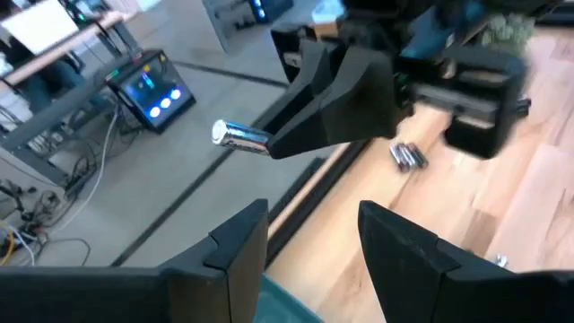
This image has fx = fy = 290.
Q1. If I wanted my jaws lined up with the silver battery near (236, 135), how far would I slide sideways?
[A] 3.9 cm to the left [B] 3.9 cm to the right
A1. [A] 3.9 cm to the left

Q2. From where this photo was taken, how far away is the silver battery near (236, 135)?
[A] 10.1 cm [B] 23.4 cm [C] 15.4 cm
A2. [C] 15.4 cm

